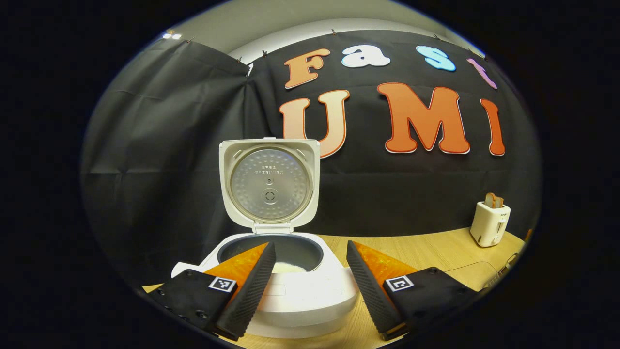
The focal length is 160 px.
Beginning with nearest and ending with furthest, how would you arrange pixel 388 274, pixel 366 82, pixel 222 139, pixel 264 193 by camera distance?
pixel 388 274 < pixel 264 193 < pixel 366 82 < pixel 222 139

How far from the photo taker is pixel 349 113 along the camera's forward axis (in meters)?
0.536

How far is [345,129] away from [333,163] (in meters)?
0.156

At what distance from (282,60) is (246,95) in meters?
0.385

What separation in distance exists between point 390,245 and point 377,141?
45.7 cm

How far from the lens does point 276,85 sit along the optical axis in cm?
75.4

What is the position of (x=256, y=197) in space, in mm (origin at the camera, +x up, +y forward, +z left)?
(-59, 373, 132)

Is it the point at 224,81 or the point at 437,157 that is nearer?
the point at 437,157

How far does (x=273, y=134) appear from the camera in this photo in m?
0.779

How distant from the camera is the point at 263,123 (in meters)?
0.848

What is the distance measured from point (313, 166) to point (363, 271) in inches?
12.04

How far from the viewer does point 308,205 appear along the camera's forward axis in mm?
396

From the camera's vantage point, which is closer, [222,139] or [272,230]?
[272,230]

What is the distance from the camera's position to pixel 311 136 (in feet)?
2.061

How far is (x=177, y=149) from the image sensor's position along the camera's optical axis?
19.25 inches

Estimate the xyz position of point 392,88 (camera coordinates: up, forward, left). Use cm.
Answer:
(37.8, 43.6, -31.4)

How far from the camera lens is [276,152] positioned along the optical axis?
1.167 feet

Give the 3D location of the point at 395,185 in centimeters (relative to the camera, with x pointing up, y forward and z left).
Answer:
(-3.8, 50.8, -32.0)

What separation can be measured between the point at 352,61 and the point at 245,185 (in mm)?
765

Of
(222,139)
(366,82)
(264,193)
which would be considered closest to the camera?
(264,193)

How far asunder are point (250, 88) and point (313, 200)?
3.384 feet

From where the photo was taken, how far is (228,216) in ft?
2.200
